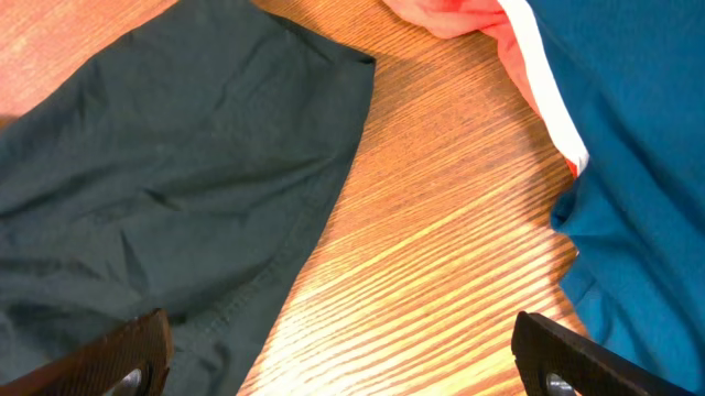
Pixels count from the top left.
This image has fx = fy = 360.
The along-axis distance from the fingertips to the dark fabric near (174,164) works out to 0.216 m.
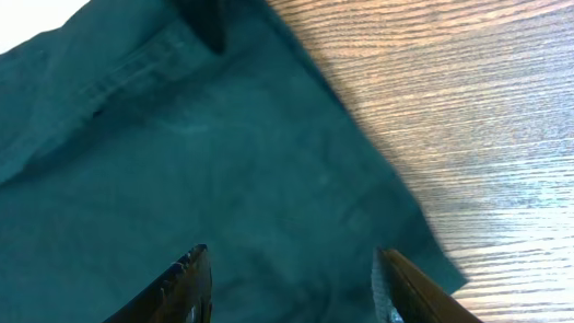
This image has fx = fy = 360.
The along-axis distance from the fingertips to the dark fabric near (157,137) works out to 0.127 m.
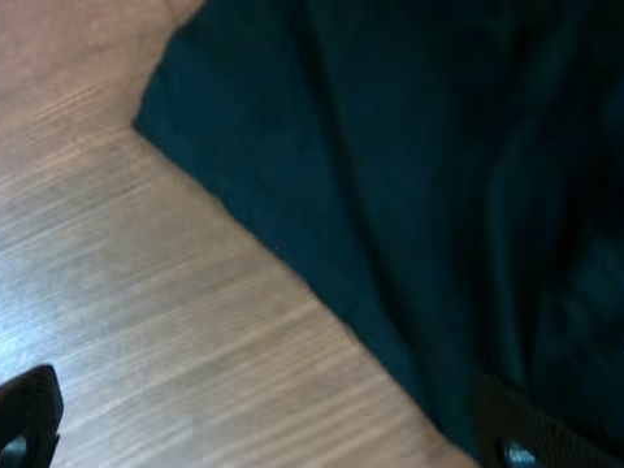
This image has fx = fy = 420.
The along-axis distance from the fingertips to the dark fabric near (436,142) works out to 0.155 m.
